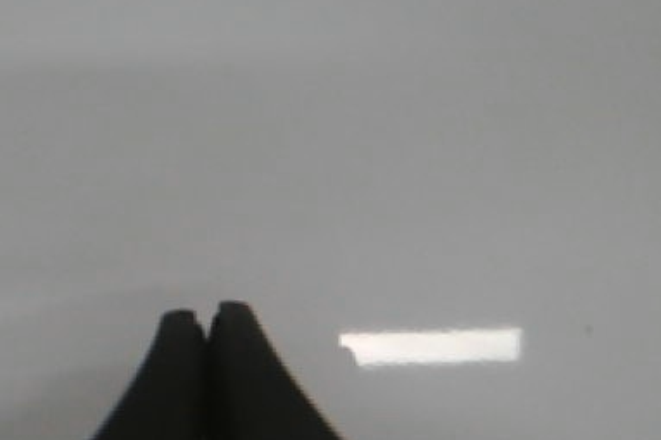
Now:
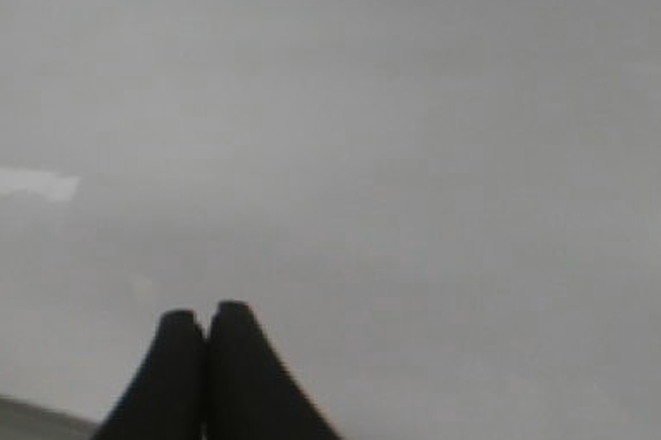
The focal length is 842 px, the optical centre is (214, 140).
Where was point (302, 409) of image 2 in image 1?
on the gripper
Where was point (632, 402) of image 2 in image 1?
hidden
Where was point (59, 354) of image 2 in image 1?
out of view
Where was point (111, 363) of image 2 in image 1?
out of view
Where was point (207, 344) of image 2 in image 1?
on the gripper
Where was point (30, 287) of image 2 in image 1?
out of view
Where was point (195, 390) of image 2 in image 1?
on the gripper
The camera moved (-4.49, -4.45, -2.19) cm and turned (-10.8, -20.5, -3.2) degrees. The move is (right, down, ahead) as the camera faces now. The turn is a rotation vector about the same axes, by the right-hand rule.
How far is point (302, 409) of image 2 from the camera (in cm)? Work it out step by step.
In image 1: it moves with the camera, so can't triangulate
Depth ≈ 8.7 cm
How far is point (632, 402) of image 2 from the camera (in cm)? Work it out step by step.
In image 1: hidden, so can't triangulate
Depth ≈ 19.1 cm
